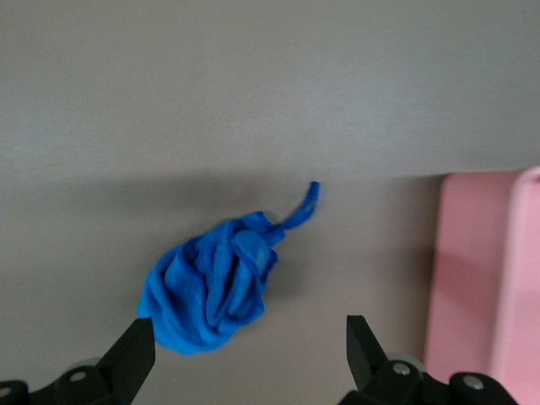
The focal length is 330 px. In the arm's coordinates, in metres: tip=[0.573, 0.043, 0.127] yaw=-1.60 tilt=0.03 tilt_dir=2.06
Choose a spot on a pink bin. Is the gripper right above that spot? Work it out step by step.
Pink bin: at (484, 305)
Going straight down, the gripper lands at: (259, 271)
Error right in the picture: about 0.144 m
Error up in the picture: about -0.011 m
Picture right, in the arm's axes = (cos(yaw), sin(yaw)) = (cos(-1.60), sin(-1.60)) = (-0.029, -1.000)
Picture up, in the arm's axes = (-sin(yaw), cos(yaw)) = (1.000, -0.029)
Move = error right * picture right + error up * picture up = 0.144 * (-0.029, -1.000) + (-0.011) * (1.000, -0.029) = (-0.015, -0.144) m
Target = tip + move = (0.573, 0.043) + (-0.015, -0.144) = (0.558, -0.101) m
Length of the move = sqrt((-0.015)^2 + (-0.144)^2) = 0.145 m
Lined up (within 0.02 m)? 0.145 >= 0.02, so no
